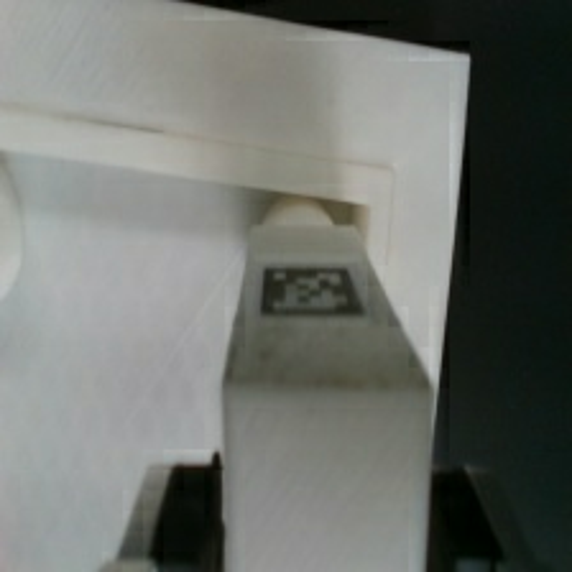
The point at 555,254 lies at roughly 15.8 cm from the camera.
Along the camera's viewing axis, the point at 100,31 is 11.2 cm out.
Measured from the camera, the point at 363,65 is 11.7 cm away.
The straight-line distance between the point at 555,254 and the point at 284,103 is 11.5 cm.
From the lens, the point at 430,243 is about 12.6 cm away.
For the point at 284,103 versus the point at 95,323, the deeper object is the point at 95,323.
Relative to the camera, the point at 233,103 sits at a depth of 11.6 cm.
The Euclidean distance from the point at 363,65 to the point at 100,31 measures 7.4 cm.
